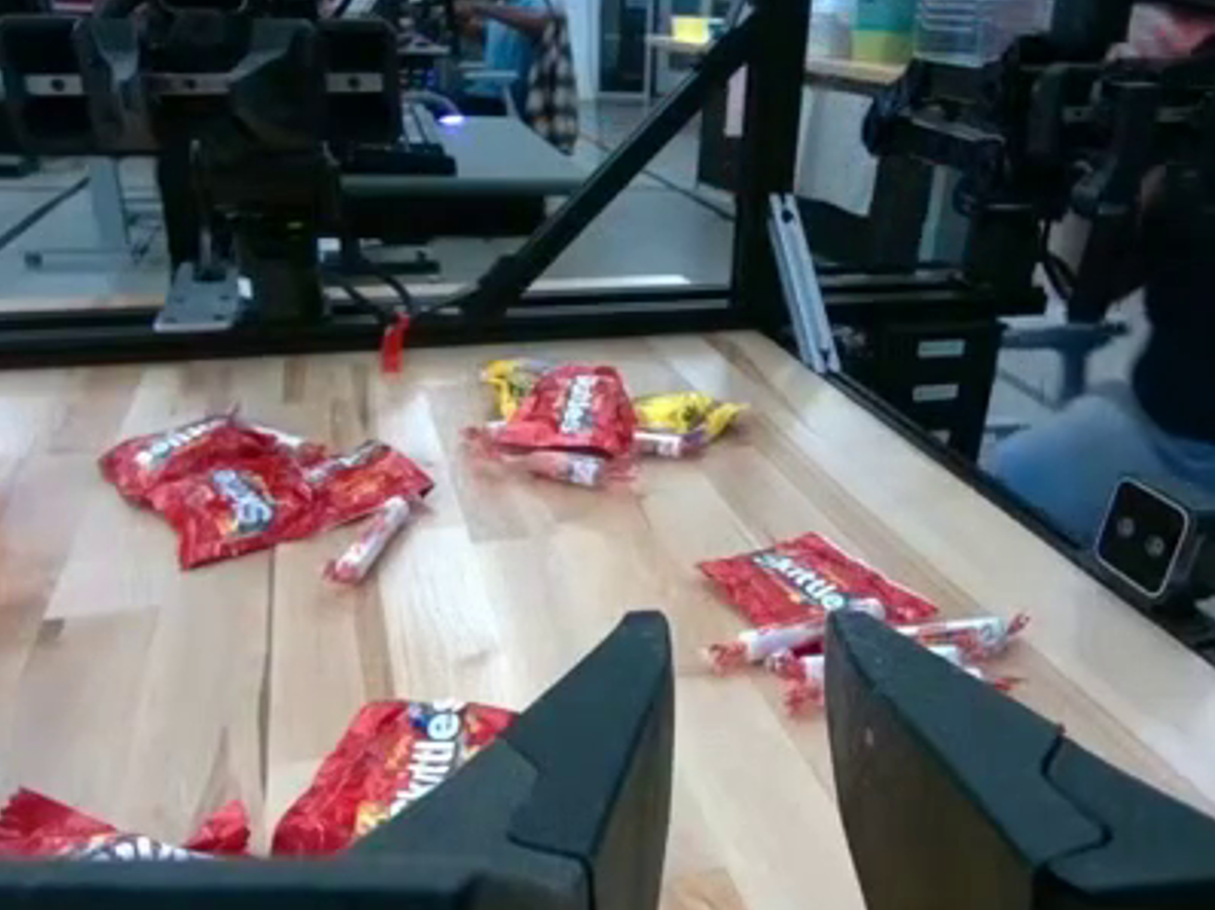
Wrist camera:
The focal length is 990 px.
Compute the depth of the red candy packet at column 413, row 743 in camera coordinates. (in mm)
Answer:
324
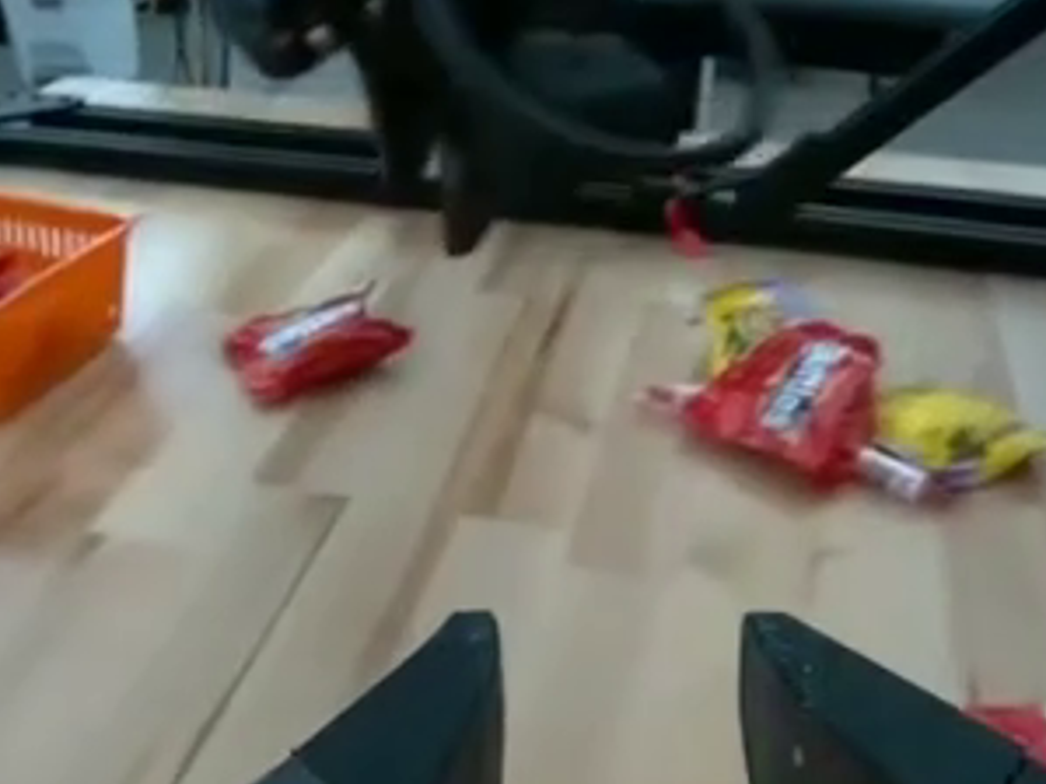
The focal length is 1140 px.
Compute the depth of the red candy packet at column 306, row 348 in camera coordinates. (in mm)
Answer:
505
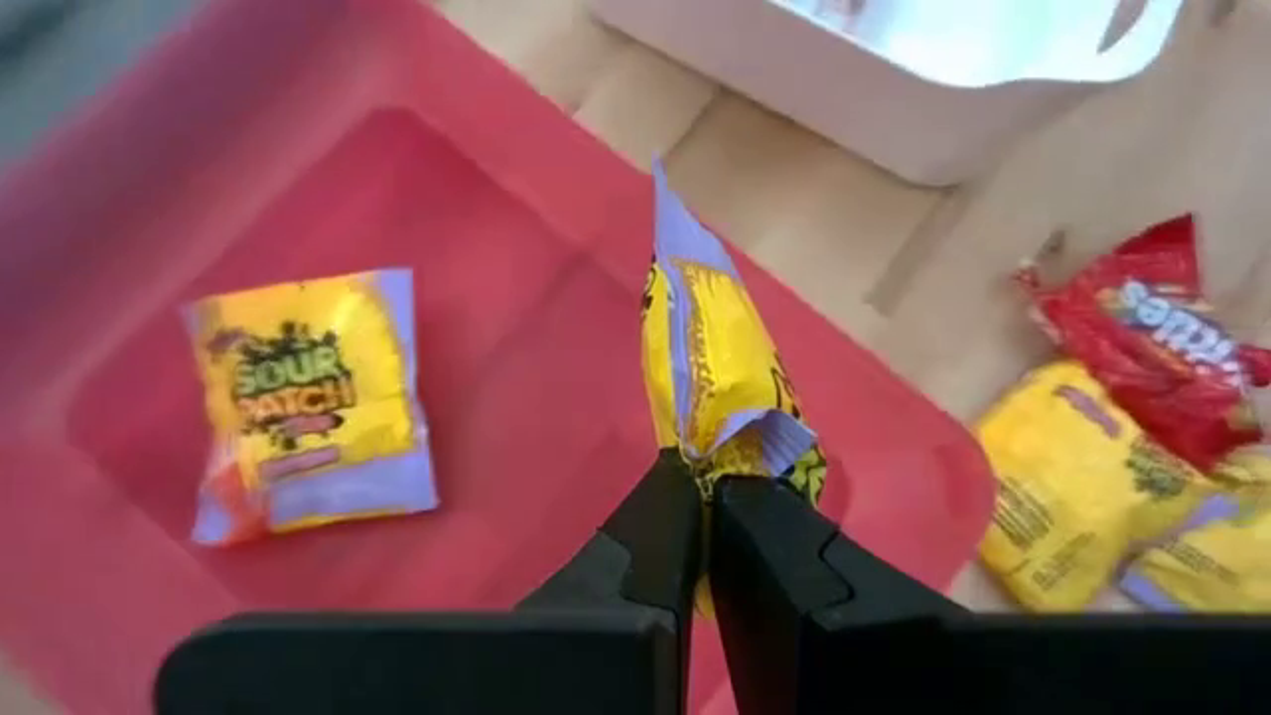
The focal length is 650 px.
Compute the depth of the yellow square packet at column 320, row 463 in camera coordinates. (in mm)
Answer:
209
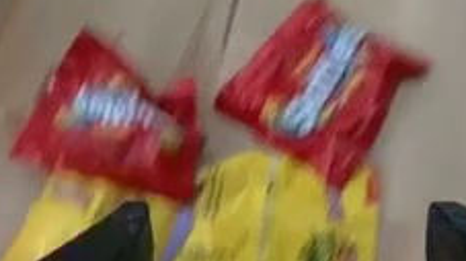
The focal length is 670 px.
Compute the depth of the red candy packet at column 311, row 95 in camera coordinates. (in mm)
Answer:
296
